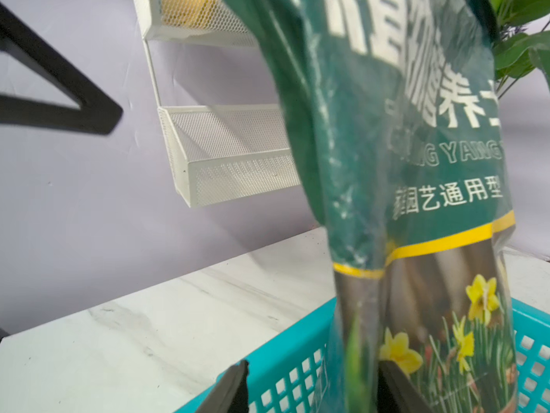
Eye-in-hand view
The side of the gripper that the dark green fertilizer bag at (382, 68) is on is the right.
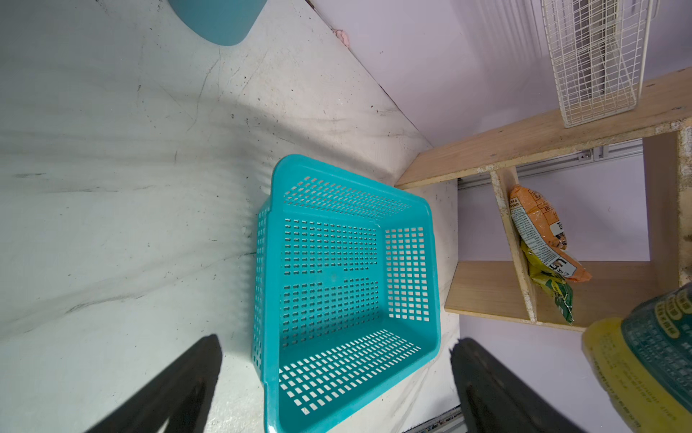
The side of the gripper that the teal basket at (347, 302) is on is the right.
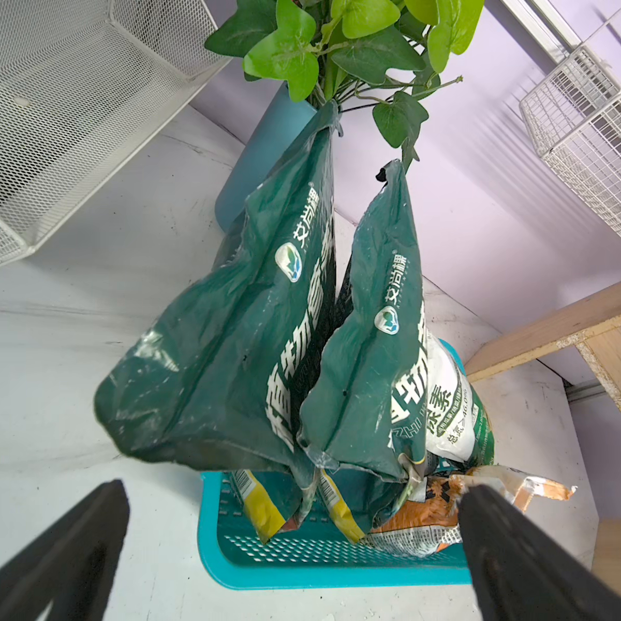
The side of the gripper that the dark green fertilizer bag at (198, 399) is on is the left.
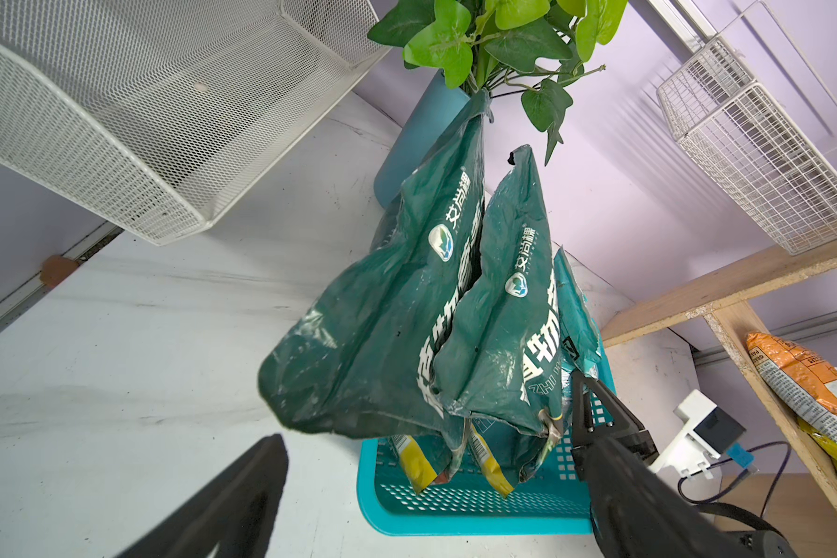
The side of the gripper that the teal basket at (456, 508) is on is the right.
